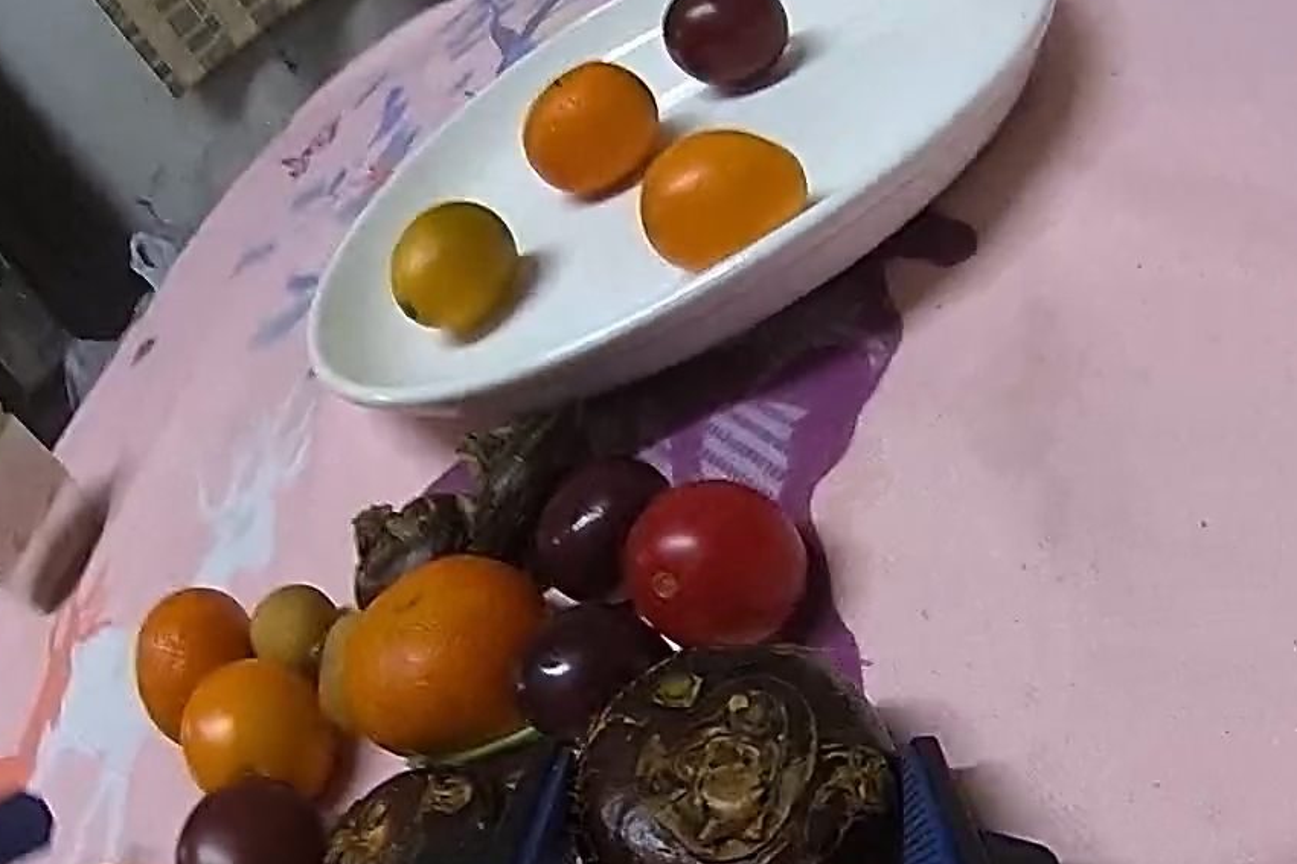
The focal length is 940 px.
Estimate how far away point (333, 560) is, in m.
0.256
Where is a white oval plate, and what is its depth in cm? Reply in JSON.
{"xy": [915, 6], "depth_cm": 27.1}
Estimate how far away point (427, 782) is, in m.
0.154
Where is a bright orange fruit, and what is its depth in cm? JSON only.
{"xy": [593, 124], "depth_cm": 27.3}
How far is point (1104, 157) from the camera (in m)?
0.193
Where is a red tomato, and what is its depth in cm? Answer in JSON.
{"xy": [712, 556], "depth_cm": 14.8}
